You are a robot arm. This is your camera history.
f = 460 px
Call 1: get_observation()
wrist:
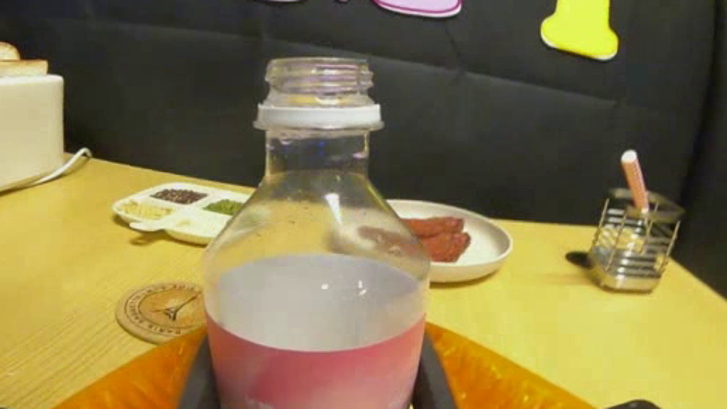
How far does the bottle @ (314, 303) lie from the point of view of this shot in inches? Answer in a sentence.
The camera is 4.0 inches from the bottle @ (314, 303).
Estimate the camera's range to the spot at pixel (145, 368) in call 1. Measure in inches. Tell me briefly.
Around 4.4 inches.
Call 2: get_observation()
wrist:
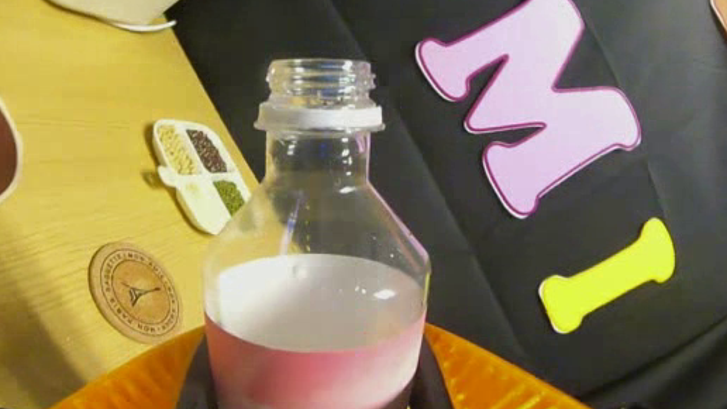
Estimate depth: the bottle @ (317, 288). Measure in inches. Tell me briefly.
4.0 inches or so.
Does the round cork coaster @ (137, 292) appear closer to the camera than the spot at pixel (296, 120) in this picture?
No.
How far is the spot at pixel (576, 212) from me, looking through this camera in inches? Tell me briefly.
29.0 inches, roughly.
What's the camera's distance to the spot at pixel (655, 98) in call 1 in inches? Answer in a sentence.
It's 27.5 inches away.
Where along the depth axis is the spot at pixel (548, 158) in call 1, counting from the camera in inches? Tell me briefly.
Depth: 28.6 inches.
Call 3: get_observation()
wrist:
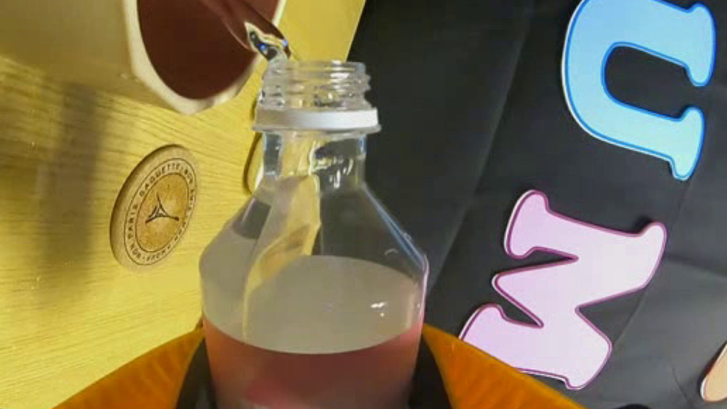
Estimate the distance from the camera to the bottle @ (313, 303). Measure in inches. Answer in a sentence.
That's 4.0 inches.
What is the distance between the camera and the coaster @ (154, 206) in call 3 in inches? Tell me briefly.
Around 10.2 inches.
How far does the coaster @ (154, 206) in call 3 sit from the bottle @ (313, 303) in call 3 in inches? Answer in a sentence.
The distance is about 7.7 inches.
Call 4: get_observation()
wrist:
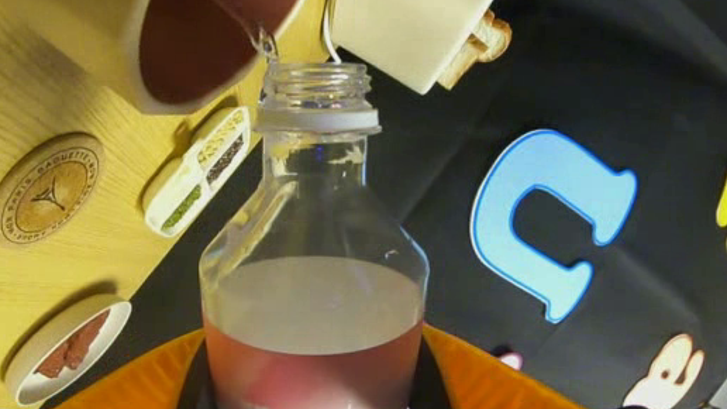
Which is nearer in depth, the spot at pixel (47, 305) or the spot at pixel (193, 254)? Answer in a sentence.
The spot at pixel (47, 305) is nearer.
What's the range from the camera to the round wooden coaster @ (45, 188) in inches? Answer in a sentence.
It's about 8.5 inches away.
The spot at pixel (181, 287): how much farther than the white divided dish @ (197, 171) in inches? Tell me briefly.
Approximately 10.0 inches.
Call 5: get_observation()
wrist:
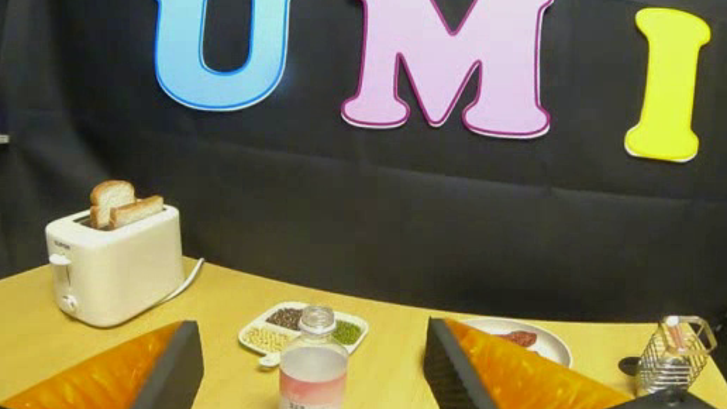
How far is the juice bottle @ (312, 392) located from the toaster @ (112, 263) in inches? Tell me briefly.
Best guess: 14.6 inches.
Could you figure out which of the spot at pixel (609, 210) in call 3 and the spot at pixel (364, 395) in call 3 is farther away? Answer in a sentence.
I think the spot at pixel (609, 210) in call 3.
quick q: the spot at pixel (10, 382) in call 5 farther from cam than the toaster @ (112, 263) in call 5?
No.
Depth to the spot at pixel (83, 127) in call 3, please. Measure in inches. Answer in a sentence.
The depth is 7.7 inches.
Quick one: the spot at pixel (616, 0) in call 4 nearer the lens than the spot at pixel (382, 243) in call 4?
No.
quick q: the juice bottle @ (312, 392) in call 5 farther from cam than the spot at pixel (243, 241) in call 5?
No.
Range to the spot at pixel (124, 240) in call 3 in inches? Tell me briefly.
Maybe 9.5 inches.
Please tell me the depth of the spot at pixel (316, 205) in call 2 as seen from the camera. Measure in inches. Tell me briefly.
Roughly 4.2 inches.
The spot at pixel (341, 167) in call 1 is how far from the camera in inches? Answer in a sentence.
That's 4.4 inches.
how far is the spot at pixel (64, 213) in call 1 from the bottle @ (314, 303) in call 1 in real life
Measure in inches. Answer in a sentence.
That's roughly 18.3 inches.
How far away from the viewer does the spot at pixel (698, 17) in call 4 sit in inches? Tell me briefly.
Close to 30.9 inches.
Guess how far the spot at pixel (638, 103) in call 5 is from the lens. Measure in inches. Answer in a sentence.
The depth is 26.2 inches.
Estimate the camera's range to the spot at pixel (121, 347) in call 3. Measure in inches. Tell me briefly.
10.4 inches or so.
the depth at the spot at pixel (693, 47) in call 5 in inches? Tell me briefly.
About 24.3 inches.
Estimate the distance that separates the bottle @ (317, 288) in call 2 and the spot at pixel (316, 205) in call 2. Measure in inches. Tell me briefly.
Roughly 0.9 inches.
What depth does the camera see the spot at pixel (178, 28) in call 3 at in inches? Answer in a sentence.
That's 4.5 inches.
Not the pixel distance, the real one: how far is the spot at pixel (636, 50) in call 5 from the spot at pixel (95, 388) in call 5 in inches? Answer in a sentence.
They're about 32.9 inches apart.
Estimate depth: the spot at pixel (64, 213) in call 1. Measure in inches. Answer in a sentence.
The camera is 17.3 inches from the spot at pixel (64, 213) in call 1.
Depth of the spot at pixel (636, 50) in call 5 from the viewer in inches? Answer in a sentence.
The spot at pixel (636, 50) in call 5 sits about 25.3 inches away.
